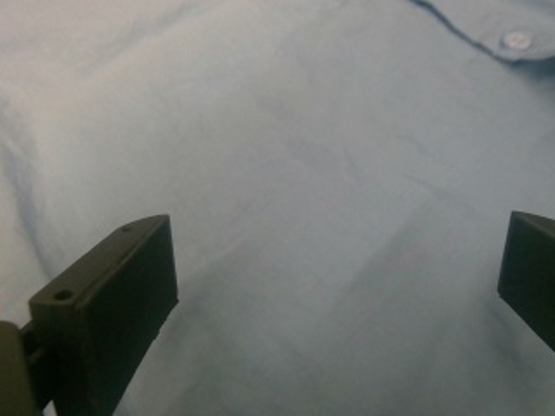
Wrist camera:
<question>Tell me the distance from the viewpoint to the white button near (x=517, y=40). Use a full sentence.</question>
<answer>The distance between the lens and the white button near (x=517, y=40) is 17cm.</answer>
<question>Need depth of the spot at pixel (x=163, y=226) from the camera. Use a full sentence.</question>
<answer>In camera coordinates, the spot at pixel (x=163, y=226) has a depth of 9cm.</answer>
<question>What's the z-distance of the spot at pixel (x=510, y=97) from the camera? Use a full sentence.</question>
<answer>From the lens, the spot at pixel (x=510, y=97) is about 15cm away.</answer>
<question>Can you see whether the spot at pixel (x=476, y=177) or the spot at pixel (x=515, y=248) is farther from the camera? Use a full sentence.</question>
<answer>Measured from the camera, the farther of the spot at pixel (x=476, y=177) and the spot at pixel (x=515, y=248) is the spot at pixel (x=476, y=177).</answer>
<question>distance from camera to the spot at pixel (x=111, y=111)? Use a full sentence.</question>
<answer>Relative to the camera, the spot at pixel (x=111, y=111) sits at a depth of 15cm.</answer>
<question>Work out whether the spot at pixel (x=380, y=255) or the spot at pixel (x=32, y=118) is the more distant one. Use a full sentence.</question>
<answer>Between the spot at pixel (x=380, y=255) and the spot at pixel (x=32, y=118), the one lying at greater depth is the spot at pixel (x=32, y=118).</answer>
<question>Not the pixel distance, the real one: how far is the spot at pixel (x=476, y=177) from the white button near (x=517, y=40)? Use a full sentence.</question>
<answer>The distance of the spot at pixel (x=476, y=177) from the white button near (x=517, y=40) is about 8cm.</answer>
